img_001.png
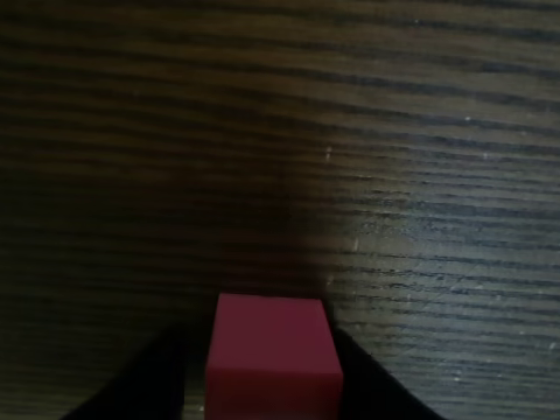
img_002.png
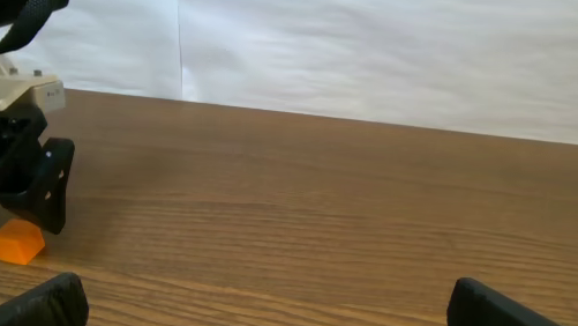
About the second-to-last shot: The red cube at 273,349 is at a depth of 7.6 centimeters.
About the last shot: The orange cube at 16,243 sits 29.3 centimeters from the camera.
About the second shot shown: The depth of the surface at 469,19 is 53.6 centimeters.
